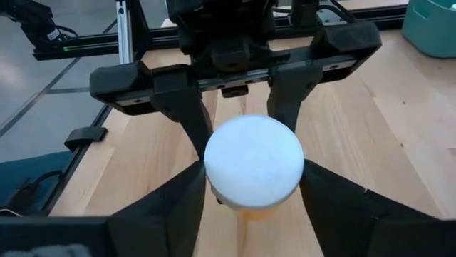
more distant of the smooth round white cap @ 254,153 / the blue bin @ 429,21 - the blue bin
